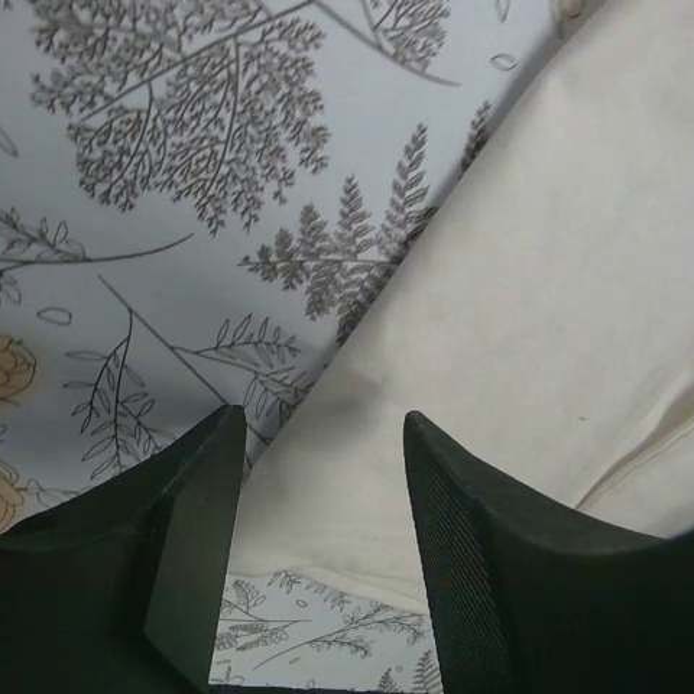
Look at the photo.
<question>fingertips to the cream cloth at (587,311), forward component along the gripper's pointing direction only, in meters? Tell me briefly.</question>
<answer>Still 0.046 m.</answer>
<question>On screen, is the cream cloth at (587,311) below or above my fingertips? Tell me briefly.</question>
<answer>The cream cloth at (587,311) appears above the fingertips in the image.</answer>
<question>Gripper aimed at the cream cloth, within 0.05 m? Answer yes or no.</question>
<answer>no</answer>
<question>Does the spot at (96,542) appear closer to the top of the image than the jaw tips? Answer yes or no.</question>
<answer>No.</answer>
